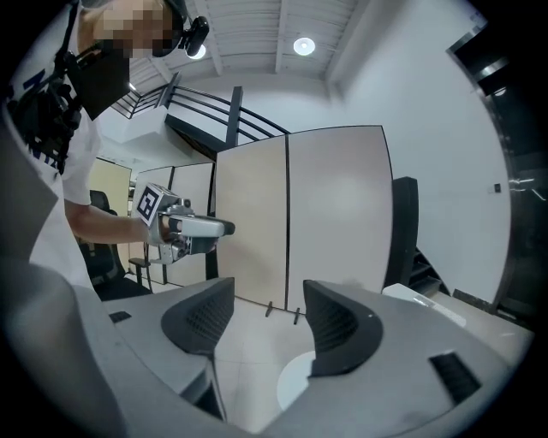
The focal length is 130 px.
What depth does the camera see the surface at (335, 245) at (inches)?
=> It's 38.9 in away.
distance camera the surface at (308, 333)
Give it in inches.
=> Depth: 34.2 in.
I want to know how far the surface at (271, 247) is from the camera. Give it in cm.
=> The depth is 121.7 cm.
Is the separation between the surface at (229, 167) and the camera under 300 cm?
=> yep
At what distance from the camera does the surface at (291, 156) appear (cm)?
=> 111.5 cm or so.
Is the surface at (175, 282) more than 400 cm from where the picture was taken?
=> nope
